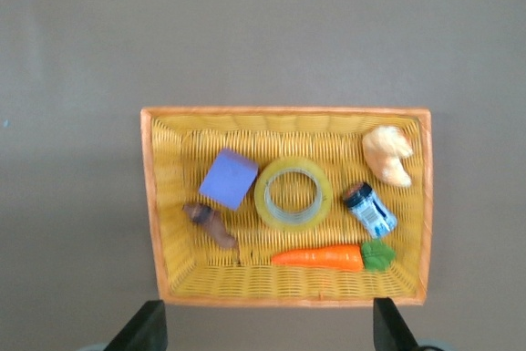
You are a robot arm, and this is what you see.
### Under 55 centimeters from my fingertips to the purple block?
[A] No [B] Yes
[B] Yes

### Under 30 centimeters from my fingertips to the yellow basket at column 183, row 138?
[A] No [B] Yes
[A] No

### Under 70 centimeters from my fingertips to the carrot?
[A] Yes [B] No
[A] Yes

### Under 15 centimeters from my fingertips to the tape?
[A] No [B] Yes
[A] No

